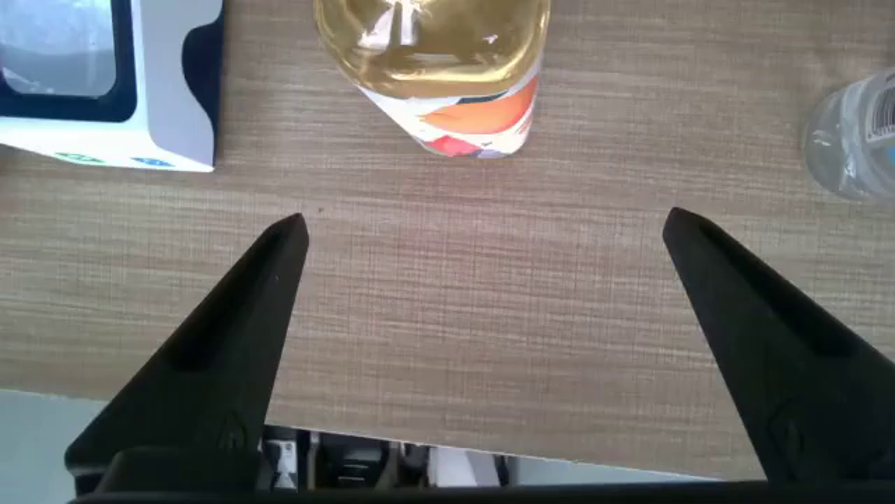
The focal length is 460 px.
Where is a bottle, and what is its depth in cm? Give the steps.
Pixel: (841, 144)
Opposite edges: (848, 87), (848, 198)
Apparent size = 198 - 87 = 111 px
True size ≈ 5.4 cm
Depth = focal length · true size / apparent size = 460 · 5.4 / 111 = 22.4 cm
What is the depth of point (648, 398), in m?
0.25
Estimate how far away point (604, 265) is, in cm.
25.0
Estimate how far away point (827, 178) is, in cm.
23.1
